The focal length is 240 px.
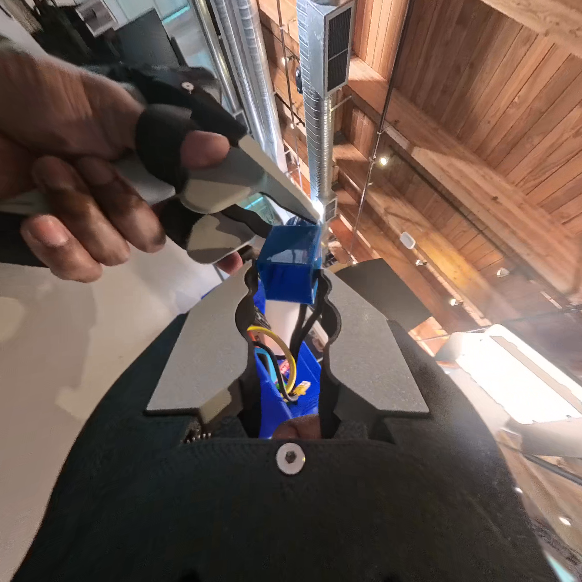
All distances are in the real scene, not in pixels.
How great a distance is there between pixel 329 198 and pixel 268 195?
485.2cm

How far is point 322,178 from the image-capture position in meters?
4.119

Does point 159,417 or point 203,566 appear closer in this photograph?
point 203,566

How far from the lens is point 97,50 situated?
272.7 centimetres

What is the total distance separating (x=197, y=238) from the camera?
0.558ft

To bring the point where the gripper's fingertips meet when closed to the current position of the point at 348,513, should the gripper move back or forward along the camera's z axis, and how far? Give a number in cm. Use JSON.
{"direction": "back", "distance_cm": 10.9}

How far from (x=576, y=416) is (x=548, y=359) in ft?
0.384

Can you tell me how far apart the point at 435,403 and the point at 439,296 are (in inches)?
203.11

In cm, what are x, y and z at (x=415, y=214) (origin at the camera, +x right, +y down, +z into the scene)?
(190.2, -116.2, 372.3)

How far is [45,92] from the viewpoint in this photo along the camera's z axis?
10.9cm

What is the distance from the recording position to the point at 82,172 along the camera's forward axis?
0.405 ft

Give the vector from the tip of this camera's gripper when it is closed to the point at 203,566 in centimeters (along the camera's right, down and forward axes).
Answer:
(-1.2, 5.8, -11.4)

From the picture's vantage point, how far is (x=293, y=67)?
416.3 centimetres

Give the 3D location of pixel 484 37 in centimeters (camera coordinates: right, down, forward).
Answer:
(152.2, -199.1, 191.7)

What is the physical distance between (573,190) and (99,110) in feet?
10.244

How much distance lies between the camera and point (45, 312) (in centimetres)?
14.2

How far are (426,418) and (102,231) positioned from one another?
162 mm

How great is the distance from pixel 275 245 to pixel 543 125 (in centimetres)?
295.8

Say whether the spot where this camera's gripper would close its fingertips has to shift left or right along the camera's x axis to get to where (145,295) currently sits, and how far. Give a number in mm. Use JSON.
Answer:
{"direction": "left", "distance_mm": 151}

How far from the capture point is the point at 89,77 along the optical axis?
0.117 m

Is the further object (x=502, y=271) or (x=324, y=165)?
(x=324, y=165)

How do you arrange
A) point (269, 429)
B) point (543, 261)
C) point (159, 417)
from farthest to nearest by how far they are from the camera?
point (543, 261) > point (269, 429) > point (159, 417)

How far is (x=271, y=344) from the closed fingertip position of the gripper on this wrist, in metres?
0.356

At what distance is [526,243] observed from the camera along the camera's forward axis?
2194mm

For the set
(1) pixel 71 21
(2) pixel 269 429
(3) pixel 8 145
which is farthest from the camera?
(1) pixel 71 21

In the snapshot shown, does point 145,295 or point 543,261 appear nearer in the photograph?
point 145,295

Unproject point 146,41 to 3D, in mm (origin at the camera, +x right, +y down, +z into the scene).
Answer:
(-2403, -4150, 4054)
